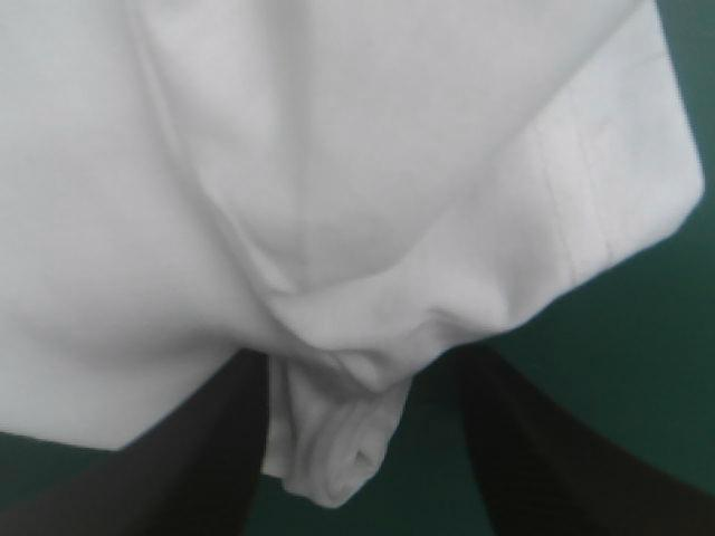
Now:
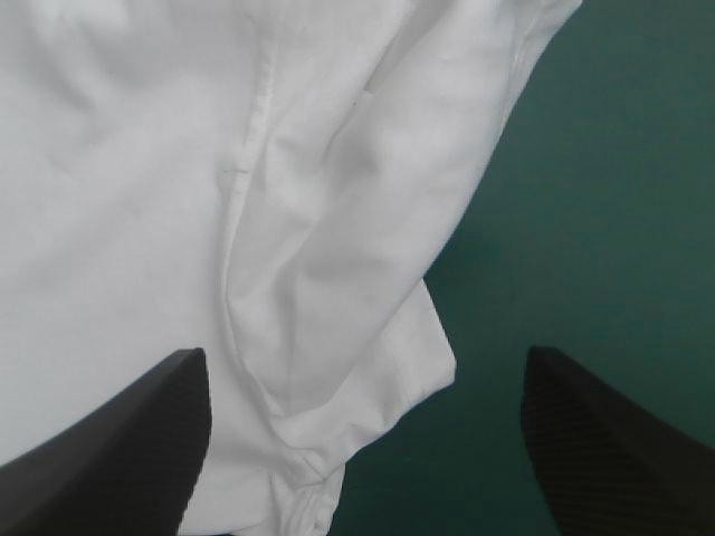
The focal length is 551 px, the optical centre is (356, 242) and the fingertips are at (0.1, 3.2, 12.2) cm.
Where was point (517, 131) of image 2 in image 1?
out of view
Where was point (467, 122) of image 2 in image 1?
out of view
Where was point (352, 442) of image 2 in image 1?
[437, 341]
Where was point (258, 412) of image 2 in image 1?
[245, 281]
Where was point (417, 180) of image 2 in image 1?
out of view
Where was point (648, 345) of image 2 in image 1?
out of view
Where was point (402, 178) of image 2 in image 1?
out of view
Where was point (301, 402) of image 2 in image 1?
[331, 265]
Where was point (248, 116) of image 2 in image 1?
out of view
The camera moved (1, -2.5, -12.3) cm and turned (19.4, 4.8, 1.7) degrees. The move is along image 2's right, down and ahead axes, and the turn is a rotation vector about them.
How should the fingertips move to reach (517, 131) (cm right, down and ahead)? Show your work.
Same point in image 1: out of view, so can't triangulate
Depth by eye: about 21.1 cm
Right of the camera = (x - centre x) * depth / focal length = (517 - 356) * 21.1 / 551 = 6.2 cm
Down from the camera = (y - centre y) * depth / focal length = (131 - 242) * 21.1 / 551 = -4.3 cm
From the fingertips = (right, down, depth) - fingertips = (6.2, -4.3, 21.1) - (0.1, 3.2, 12.2) = (6.1, -7.5, 8.9) cm
If I closed now, would that point be between the fingertips? no
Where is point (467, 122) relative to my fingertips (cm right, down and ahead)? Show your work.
Same point in image 1: out of view, so can't triangulate
Depth by eye: about 18.9 cm
Right of the camera = (x - centre x) * depth / focal length = (467 - 356) * 18.9 / 551 = 3.8 cm
Down from the camera = (y - centre y) * depth / focal length = (122 - 242) * 18.9 / 551 = -4.1 cm
From the fingertips = (right, down, depth) - fingertips = (3.8, -4.1, 18.9) - (0.1, 3.2, 12.2) = (3.7, -7.3, 6.7) cm
If I closed now, would that point be between the fingertips? no
